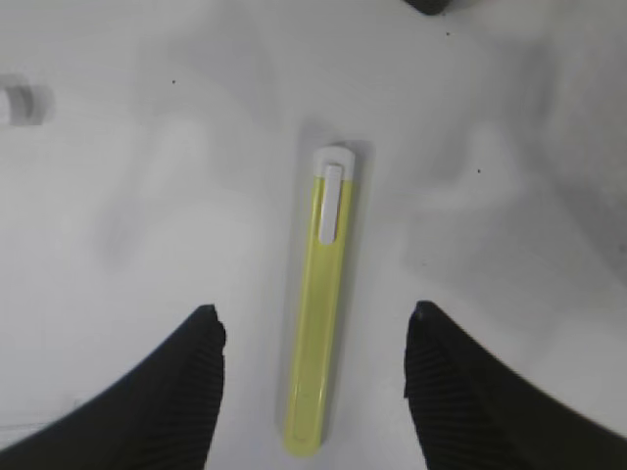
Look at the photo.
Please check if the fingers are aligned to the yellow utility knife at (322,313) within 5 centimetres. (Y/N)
Y
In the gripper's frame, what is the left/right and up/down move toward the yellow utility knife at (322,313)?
0.5 centimetres to the right, then 3.8 centimetres down.
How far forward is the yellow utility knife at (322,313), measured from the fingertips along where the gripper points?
Approx. 5.4 centimetres.
